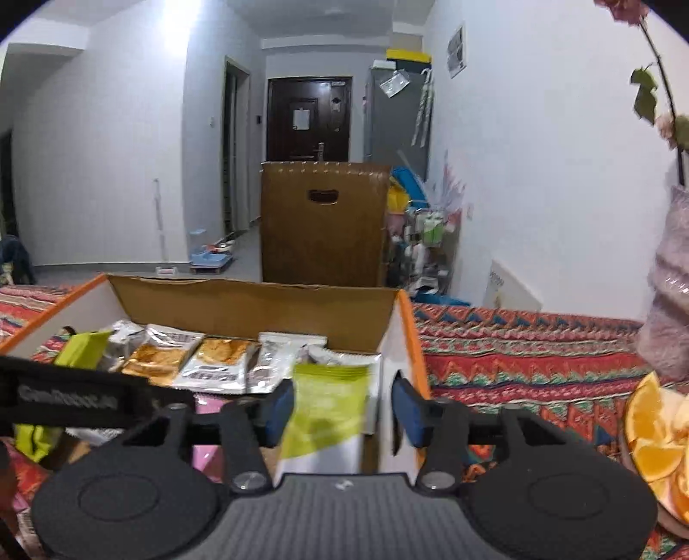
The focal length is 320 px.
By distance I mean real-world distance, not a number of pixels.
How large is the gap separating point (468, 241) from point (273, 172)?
1.052 metres

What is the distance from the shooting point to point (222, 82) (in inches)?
94.50

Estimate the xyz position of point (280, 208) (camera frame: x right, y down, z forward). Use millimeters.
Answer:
(-195, -305, 905)

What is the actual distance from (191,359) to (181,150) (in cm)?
249.8

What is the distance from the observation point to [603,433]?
0.636ft

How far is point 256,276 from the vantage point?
2.437 m

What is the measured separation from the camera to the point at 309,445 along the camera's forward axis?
6.61 inches

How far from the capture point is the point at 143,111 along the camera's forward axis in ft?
6.038

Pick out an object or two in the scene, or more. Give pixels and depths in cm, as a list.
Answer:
- red patterned cloth (517,358): 30.0 cm
- box (241,302): 28.4 cm
- small green packet (327,409): 19.1 cm
- tall brown carton (323,224): 91.6 cm

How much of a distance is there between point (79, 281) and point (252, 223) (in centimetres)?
236.7

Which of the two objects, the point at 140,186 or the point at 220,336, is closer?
the point at 220,336

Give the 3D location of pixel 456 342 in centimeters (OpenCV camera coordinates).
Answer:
(11.7, 3.2, 32.5)

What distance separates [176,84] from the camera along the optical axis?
1.765 m

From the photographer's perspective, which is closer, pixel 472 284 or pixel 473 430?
pixel 473 430

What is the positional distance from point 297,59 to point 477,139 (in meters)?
3.475

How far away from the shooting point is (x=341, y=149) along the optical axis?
3.967 metres

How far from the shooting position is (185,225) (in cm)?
233.0

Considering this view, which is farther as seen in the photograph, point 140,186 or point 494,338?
point 140,186
